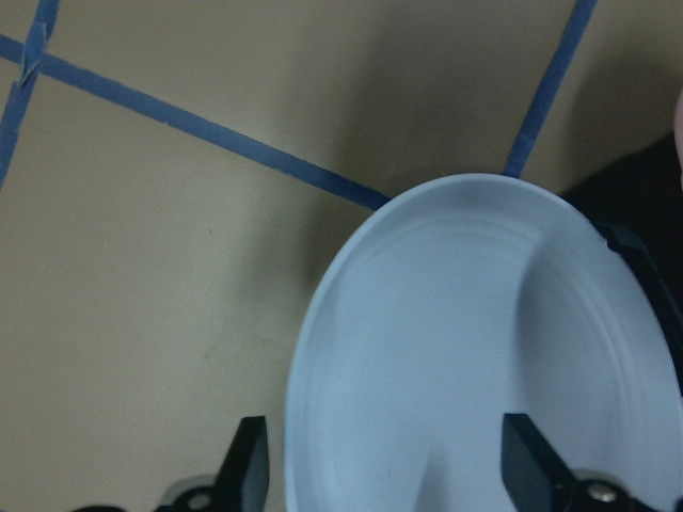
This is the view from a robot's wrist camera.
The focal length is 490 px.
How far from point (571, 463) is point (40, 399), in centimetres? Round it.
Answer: approx. 26 cm
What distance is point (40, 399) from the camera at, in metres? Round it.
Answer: approx. 0.24 m
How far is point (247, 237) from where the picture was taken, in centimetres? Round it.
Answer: approx. 24 cm
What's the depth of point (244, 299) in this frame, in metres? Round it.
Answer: approx. 0.25 m
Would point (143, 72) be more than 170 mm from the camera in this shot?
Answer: yes
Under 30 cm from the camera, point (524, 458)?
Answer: yes
